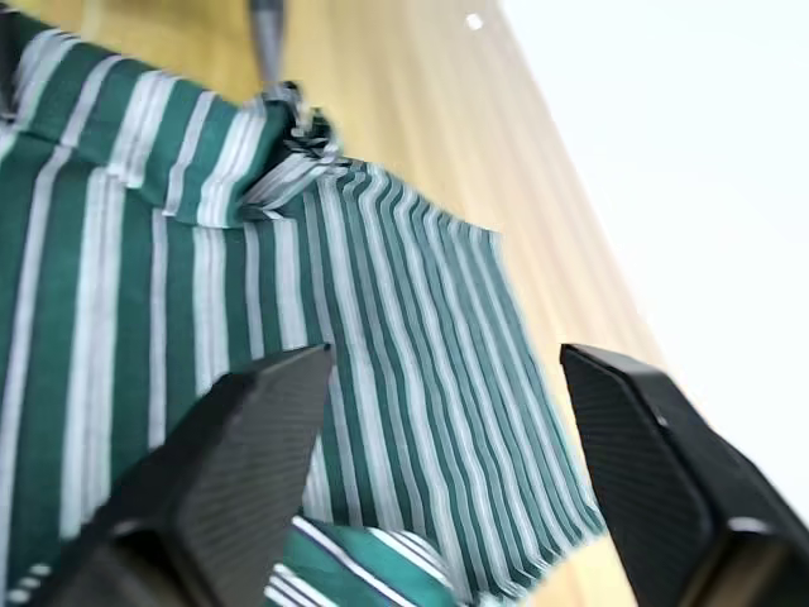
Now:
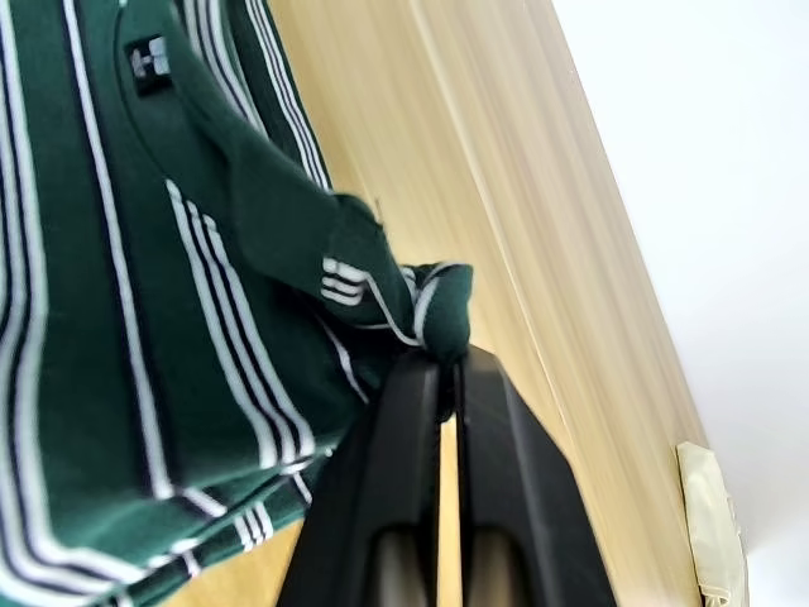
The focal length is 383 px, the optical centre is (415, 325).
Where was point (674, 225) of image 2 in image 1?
[772, 445]
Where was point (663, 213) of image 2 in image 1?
[758, 432]
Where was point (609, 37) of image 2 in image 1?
[685, 288]
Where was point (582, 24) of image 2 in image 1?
[659, 277]
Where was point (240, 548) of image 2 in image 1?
out of view
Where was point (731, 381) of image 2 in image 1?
out of view
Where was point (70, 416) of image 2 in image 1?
on the gripper
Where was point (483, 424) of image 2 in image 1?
on the gripper
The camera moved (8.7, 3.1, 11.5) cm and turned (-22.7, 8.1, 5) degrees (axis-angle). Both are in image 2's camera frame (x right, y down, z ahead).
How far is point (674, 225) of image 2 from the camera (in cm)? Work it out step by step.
In image 1: (772, 445)
Lens distortion: small
Without the rotation = (772, 445) rotated by (22.7, -8.1, -5) degrees = (677, 260)
Parallax in y = 260 - 225 = 35 px
Pixels from centre = 260 - 325 = -65 px
Depth = (focal length · move down - pixels from centre · move ahead) / parallax = (383 · 3.1 - (-65) · 11.5) / 35 = (1187.3 - (-747.5)) / 35 = 1934.8 / 35 = 55.3 cm
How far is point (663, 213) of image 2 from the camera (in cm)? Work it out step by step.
In image 1: (758, 432)
Lens distortion: small
Without the rotation = (758, 432) rotated by (22.7, -8.1, -5) degrees = (668, 250)
Parallax in y = 250 - 213 = 37 px
Pixels from centre = 250 - 325 = -75 px
Depth = (focal length · move down - pixels from centre · move ahead) / parallax = (383 · 3.1 - (-75) · 11.5) / 37 = (1187.3 - (-862.5)) / 37 = 2049.8 / 37 = 55.4 cm
